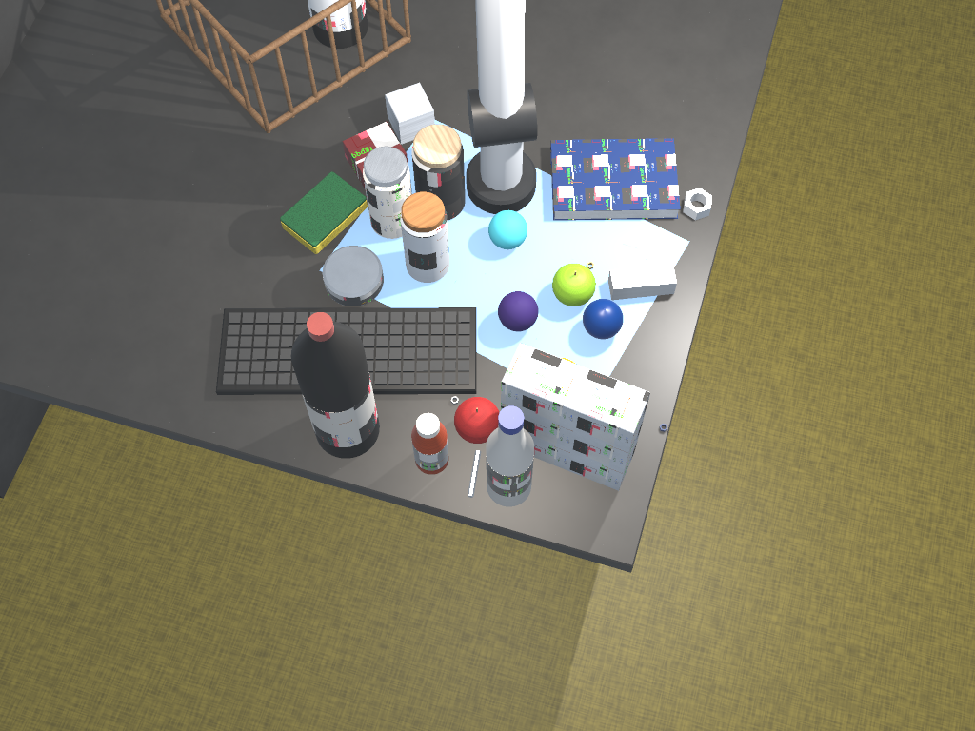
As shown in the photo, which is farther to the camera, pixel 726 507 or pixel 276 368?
pixel 726 507

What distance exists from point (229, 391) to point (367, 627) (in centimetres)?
69.1

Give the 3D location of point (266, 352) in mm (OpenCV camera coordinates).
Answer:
(-308, -18, 1779)

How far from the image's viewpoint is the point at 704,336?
99.39 inches

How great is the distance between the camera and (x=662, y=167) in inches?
74.62

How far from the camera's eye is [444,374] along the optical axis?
1.76 metres

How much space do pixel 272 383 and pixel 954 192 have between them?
1.61 metres

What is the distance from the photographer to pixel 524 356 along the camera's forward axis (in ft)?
5.14

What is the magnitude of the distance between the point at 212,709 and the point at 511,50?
4.158 feet

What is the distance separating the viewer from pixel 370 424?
1678 millimetres

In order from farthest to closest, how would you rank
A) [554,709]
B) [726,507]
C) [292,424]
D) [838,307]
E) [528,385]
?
[838,307], [726,507], [554,709], [292,424], [528,385]

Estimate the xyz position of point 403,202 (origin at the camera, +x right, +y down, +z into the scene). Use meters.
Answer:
(-0.118, -0.229, 1.794)

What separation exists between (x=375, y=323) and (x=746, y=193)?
115.4 cm

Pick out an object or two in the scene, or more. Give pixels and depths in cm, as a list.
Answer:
- bottle [336, 386]: 152.1 cm
- can [353, 275]: 180.7 cm

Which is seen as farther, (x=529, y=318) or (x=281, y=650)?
(x=281, y=650)

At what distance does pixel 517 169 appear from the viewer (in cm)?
183.9

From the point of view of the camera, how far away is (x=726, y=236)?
2.62 meters

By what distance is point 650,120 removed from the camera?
196.4 centimetres
